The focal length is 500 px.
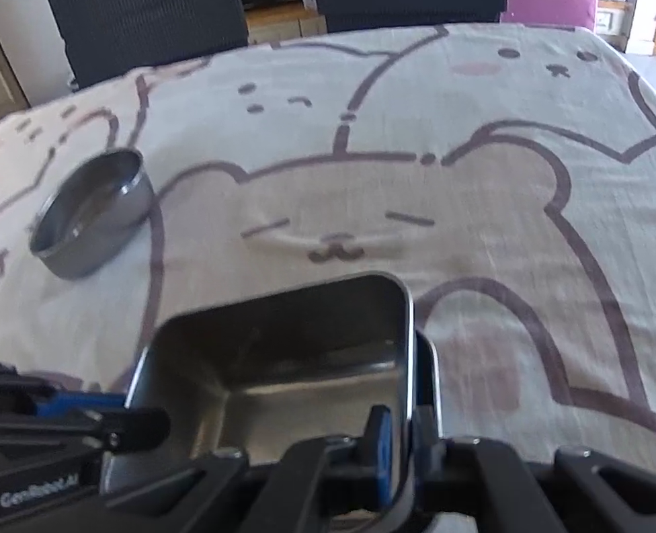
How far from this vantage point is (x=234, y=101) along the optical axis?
19.42 inches

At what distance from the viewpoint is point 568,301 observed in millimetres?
280

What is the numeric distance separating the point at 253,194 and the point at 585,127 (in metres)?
0.29

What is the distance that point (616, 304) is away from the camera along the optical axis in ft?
0.89

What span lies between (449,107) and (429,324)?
23.0cm

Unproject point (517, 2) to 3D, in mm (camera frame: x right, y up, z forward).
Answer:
(664, 1001, 1579)

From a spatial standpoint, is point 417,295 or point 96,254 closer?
point 417,295

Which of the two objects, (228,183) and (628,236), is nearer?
(628,236)

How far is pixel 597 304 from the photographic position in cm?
27.5

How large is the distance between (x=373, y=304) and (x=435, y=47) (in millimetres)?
415

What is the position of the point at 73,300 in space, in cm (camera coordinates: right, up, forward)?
(-20.1, -2.3, 35.6)

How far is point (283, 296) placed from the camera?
19.9 centimetres

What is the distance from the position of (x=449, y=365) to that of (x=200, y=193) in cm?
25.0

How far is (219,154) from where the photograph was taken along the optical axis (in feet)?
1.43

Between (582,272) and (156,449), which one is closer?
(156,449)

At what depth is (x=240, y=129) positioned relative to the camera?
1.493 feet

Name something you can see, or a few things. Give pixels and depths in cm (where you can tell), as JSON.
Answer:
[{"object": "round steel bowl", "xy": [93, 213]}, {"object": "tray", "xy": [280, 356], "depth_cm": 21.7}, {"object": "tablecloth", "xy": [534, 222], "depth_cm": 32.4}]

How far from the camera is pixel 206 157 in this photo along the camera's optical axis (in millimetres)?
436
